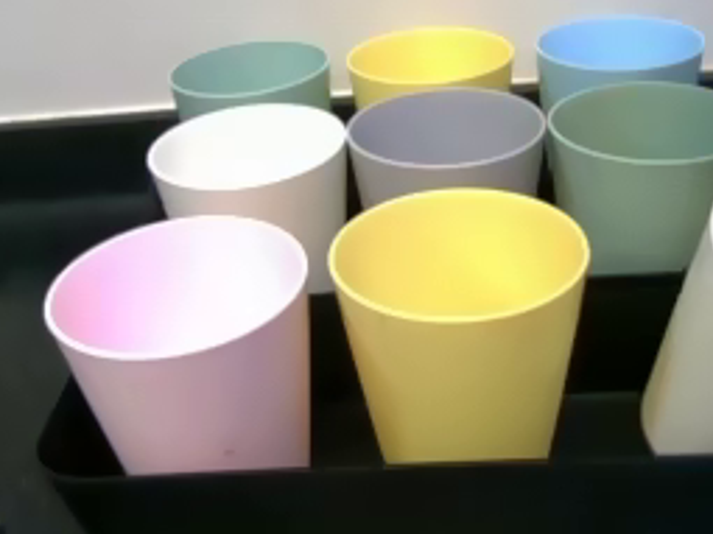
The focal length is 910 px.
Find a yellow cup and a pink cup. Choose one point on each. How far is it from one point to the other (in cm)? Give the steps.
Yellow cup: at (459, 261), depth: about 29.7 cm
Pink cup: at (174, 308), depth: about 28.5 cm
Gap in the image plane: about 9.2 cm
Depth gap = 29.7 - 28.5 = 1.2 cm
Distance = sqrt(gap in the image plane^2 + depth gap^2) = sqrt(9.2^2 + 1.2^2) = 9.3 cm
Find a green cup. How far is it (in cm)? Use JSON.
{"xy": [652, 138], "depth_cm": 35.7}
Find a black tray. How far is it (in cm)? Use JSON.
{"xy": [610, 499], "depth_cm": 26.2}
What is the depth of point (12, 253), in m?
0.469
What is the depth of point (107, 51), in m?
0.474
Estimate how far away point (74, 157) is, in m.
0.494
